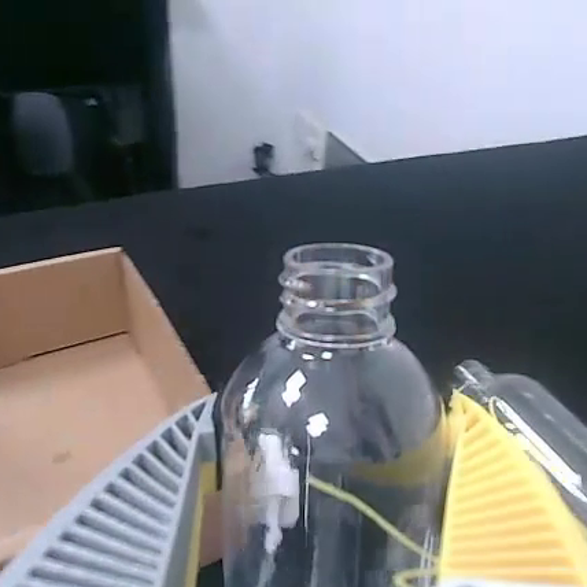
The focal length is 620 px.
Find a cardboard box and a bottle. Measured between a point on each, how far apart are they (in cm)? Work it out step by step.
Cardboard box: pixel (50, 362), depth: about 34.6 cm
Bottle: pixel (333, 412), depth: about 10.7 cm
Offset in the image plane: about 15.0 cm
Depth offset = 34.6 - 10.7 = 23.9 cm
Distance = sqrt(offset in the image plane^2 + depth offset^2) = sqrt(15.0^2 + 23.9^2) = 28.2 cm
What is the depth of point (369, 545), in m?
0.11
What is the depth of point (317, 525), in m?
0.11
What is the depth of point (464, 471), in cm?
10.8
